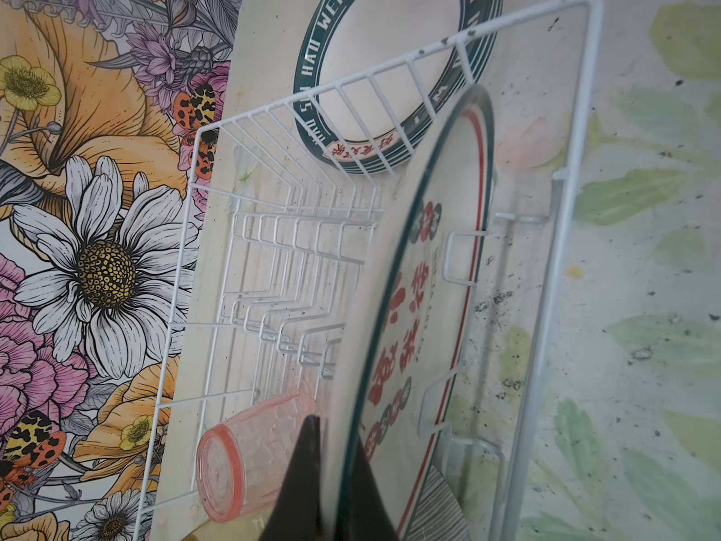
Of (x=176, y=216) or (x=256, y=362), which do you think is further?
(x=176, y=216)

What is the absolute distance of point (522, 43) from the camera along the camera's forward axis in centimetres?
23.2

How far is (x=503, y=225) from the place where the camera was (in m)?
0.232

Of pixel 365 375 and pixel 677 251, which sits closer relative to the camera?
pixel 365 375

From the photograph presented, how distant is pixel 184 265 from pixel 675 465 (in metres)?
0.617

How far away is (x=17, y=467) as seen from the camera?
40.7cm

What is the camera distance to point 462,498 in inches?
9.29

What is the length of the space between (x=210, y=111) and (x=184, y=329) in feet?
1.258

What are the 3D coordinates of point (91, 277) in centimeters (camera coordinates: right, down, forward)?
(-41.6, 1.0, 42.9)

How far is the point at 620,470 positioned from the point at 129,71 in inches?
26.25

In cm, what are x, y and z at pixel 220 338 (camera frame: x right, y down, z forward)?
(-21.9, 9.8, 45.5)

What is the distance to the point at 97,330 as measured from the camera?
1.474 feet

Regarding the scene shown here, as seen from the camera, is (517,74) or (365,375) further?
(517,74)

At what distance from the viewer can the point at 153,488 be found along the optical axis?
571mm

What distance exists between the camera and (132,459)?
53.4 cm

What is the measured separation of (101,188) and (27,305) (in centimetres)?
18.2

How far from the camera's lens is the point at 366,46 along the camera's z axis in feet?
0.975
